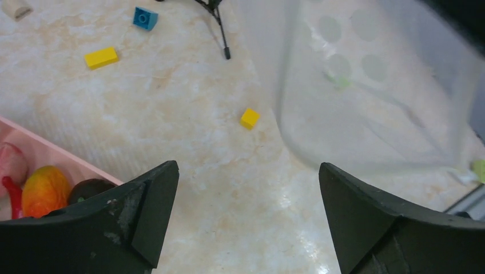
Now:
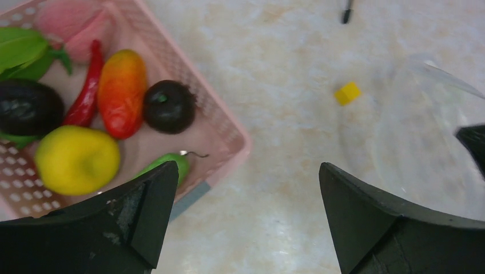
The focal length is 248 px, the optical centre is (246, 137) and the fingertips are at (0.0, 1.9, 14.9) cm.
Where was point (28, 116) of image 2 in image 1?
out of view
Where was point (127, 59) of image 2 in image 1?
[40, 179]
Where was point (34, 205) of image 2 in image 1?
out of view
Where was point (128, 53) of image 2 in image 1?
[40, 173]
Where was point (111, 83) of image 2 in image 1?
[32, 206]
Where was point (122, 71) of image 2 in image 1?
[38, 192]
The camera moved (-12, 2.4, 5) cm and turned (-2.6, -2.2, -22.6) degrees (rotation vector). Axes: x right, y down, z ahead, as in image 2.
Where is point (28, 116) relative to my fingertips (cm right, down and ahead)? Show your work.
Match in image 1: out of view, so can't triangulate
Estimated depth ~ 24.3 cm
Right of the camera ~ -21.7 cm
Down from the camera ~ -2.1 cm
Offset = (right, down, depth) - fingertips = (-21.7, -2.1, 24.3) - (0.0, 1.9, 14.9) = (-21.7, -4.0, 9.4) cm
If I closed now, would that point be between the fingertips? no
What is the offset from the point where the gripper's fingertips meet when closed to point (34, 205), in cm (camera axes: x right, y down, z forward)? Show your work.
Match in image 1: out of view, so can't triangulate
Estimated depth ~ 24.9 cm
Right of the camera ~ -21.7 cm
Down from the camera ~ 7.0 cm
Offset = (right, down, depth) - fingertips = (-21.7, 7.0, 24.9) - (0.0, 1.9, 14.9) = (-21.7, 5.1, 10.0) cm
If I closed now, would that point be between the fingertips? no
